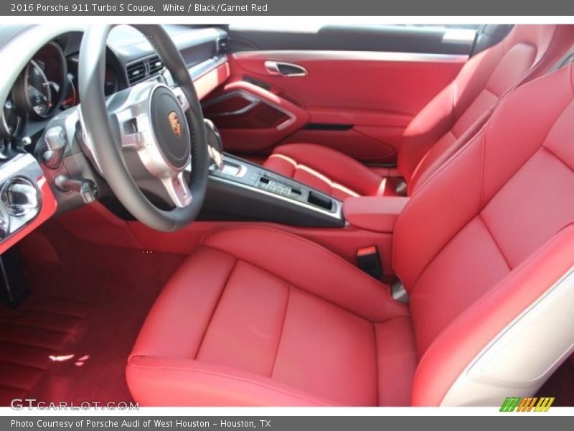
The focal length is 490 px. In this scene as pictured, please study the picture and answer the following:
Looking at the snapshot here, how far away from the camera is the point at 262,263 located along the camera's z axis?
3.91ft

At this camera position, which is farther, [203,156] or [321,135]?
[321,135]

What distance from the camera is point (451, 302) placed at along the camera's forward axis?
2.96ft

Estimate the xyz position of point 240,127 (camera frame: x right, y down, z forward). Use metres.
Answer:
(-0.20, -0.37, 2.08)

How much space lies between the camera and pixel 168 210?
1041 millimetres

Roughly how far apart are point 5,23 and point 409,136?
126 cm

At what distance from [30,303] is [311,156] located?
102cm

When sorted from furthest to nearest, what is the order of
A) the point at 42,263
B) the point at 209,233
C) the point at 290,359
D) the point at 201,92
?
the point at 201,92 > the point at 42,263 > the point at 209,233 > the point at 290,359

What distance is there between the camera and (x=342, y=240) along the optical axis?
1244 millimetres

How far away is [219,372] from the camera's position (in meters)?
0.86

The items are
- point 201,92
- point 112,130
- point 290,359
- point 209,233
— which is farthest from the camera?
point 201,92

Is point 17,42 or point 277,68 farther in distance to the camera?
point 277,68

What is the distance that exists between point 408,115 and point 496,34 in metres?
0.42

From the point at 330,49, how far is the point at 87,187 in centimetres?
128

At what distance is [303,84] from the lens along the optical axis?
200 cm

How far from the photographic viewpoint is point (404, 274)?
1.11 metres

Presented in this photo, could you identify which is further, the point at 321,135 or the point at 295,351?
the point at 321,135

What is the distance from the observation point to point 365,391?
989 mm

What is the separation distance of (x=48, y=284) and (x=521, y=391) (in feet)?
4.35

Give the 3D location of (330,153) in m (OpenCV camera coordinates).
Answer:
(0.16, -0.22, 1.77)

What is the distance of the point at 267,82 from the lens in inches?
80.0

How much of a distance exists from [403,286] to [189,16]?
0.80 m

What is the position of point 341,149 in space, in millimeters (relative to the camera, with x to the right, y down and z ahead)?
(227, -275, 2021)
